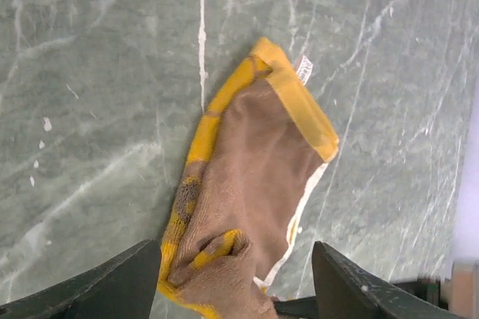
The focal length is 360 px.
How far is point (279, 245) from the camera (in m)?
0.300
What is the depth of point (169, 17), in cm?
22.4
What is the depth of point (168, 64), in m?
0.230
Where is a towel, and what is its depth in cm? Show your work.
Location: (266, 140)
Edges: (206, 318), (291, 65)
Apparent span = sqrt((291 - 206)^2 + (318 - 65)^2) = 267 px
Real span: about 19.2 cm
Distance from the camera = focal length * real span / apparent span = 360 * 19.2 / 267 = 25.9 cm
